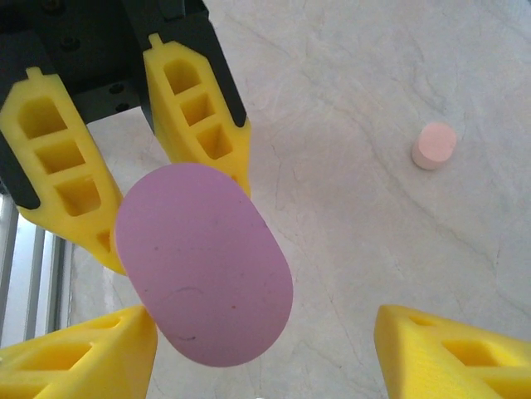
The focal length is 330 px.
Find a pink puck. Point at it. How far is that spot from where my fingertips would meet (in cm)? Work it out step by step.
Where the fingertips would meet: pixel (266, 323), depth: about 9.3 cm
Pink puck: pixel (434, 145), depth: about 37.9 cm
Forward = object depth - fingertip depth = 37.9 - 9.3 = 28.6 cm
Right of the fingertips: about 20.1 cm
Down from the fingertips: about -9.9 cm
Distance = sqrt(forward^2 + right^2 + down^2) = sqrt(28.6^2 + 20.1^2 + (-9.9)^2) = 36.3 cm
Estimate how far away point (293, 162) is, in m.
0.392
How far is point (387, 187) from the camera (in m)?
0.381
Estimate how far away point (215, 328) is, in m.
0.085
